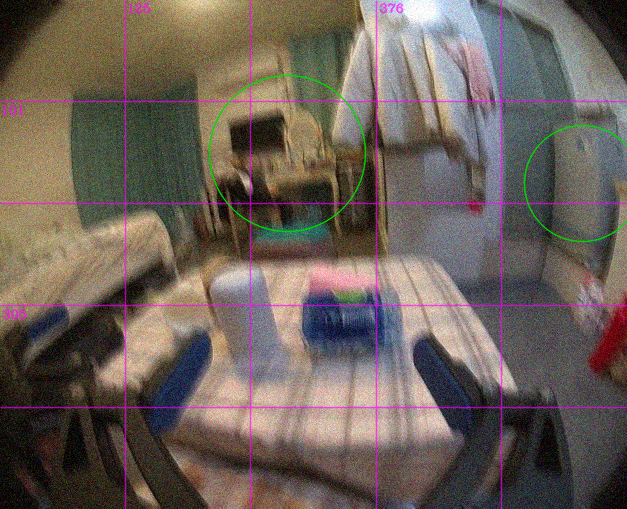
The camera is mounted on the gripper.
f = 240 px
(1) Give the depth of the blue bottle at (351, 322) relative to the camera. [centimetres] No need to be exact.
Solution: 24 centimeters.
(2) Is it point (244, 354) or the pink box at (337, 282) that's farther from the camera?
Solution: The pink box at (337, 282).
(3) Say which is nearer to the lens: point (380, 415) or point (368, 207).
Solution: Point (380, 415).
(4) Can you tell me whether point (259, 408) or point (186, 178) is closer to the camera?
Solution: Point (259, 408).
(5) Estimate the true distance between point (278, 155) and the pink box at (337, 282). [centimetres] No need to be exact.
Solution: 272 centimeters.
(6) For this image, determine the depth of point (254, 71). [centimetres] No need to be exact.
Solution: 218 centimeters.
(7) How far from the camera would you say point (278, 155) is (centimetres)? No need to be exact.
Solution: 267 centimeters.
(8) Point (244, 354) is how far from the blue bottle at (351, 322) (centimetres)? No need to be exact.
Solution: 14 centimeters.
